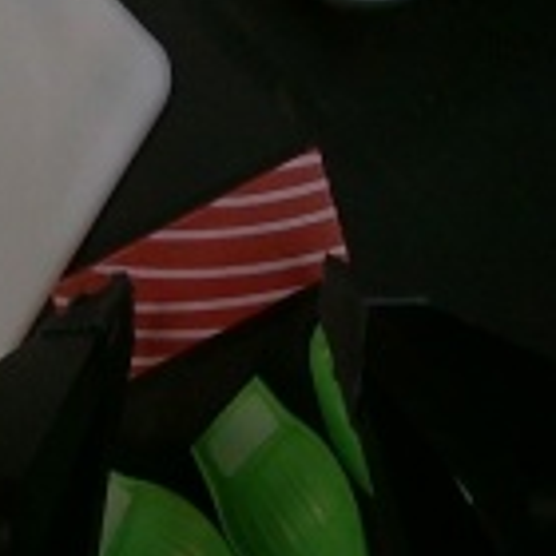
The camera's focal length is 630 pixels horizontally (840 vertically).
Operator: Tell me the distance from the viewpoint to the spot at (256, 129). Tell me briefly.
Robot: Depth: 167 mm.
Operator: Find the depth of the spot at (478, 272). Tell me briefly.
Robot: That's 178 mm.
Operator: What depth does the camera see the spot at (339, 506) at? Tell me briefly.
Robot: It's about 173 mm away.
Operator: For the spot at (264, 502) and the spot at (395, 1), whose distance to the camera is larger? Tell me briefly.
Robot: The spot at (264, 502) is deeper.
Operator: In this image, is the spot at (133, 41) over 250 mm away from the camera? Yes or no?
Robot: no
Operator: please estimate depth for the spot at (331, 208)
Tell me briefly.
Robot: Close to 163 mm.
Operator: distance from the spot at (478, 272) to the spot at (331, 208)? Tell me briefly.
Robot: Best guess: 45 mm.
